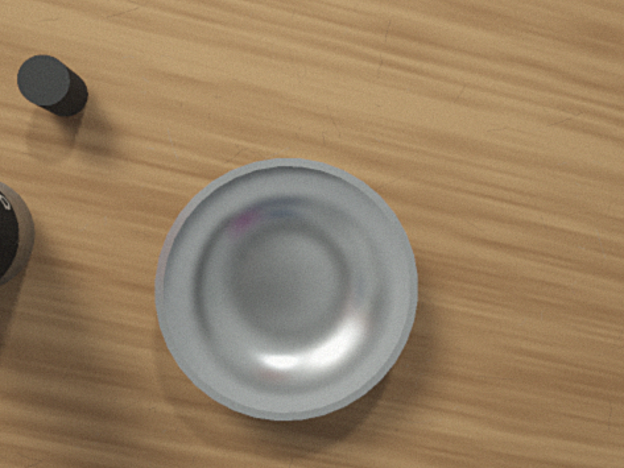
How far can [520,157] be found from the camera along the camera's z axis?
0.242 meters

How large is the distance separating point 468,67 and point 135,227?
15.4cm

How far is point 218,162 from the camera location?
230mm

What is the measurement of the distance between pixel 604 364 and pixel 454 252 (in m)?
0.084

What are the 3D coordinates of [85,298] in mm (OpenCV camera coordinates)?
(-91, 26, 226)

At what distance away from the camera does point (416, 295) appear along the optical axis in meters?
0.212

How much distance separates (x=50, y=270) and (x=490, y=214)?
7.20 inches

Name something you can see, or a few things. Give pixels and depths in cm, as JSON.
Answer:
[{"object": "bowl", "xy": [286, 289], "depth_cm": 23.0}, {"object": "cap", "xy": [52, 86], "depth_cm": 20.1}]

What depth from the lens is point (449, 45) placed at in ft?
0.779

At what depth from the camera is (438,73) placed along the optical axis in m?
0.237

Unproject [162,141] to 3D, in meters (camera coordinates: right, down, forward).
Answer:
(-0.060, -0.037, 0.227)

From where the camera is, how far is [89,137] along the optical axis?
8.83 inches

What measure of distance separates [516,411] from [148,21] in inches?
8.86

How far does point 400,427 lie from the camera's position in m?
0.240

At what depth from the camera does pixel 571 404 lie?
24.7cm
